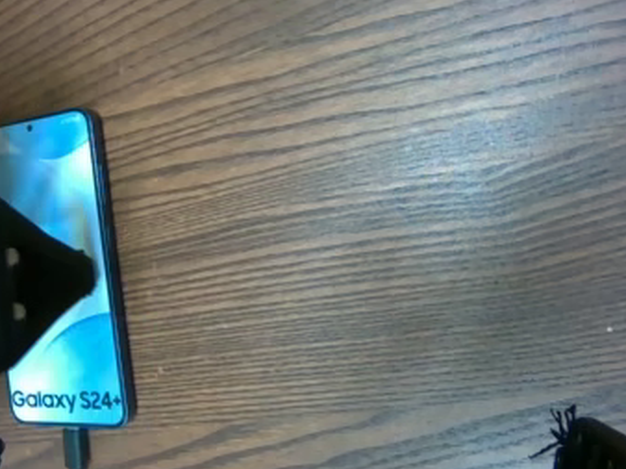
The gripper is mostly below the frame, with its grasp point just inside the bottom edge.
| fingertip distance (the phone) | 24.1 centimeters |
